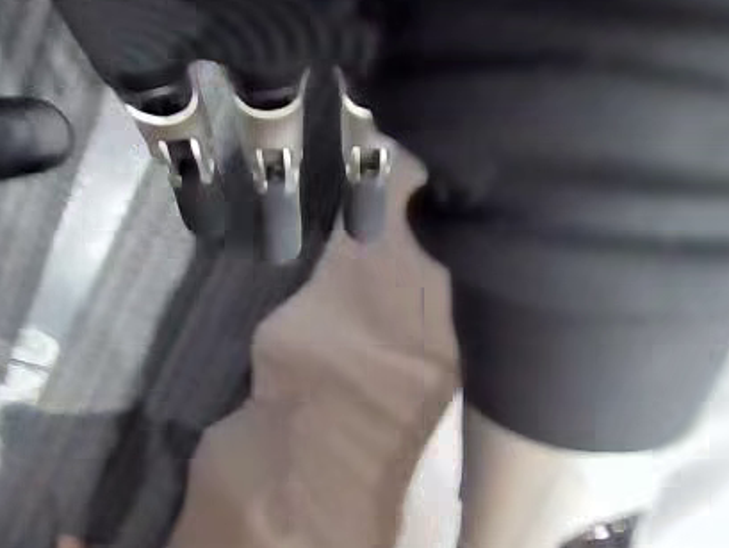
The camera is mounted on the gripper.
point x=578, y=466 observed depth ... 6.4 centimeters
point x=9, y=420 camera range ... 57.2 centimeters
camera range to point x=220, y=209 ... 16.6 centimeters
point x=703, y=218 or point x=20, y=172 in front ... Point x=703, y=218
